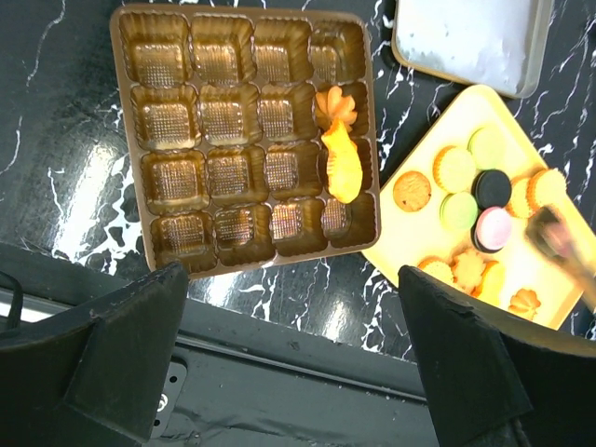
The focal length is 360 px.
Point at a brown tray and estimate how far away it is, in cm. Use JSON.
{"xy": [218, 83], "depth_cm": 28.0}
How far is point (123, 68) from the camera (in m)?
0.225
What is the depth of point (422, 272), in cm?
13.1
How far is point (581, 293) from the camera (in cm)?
45.6
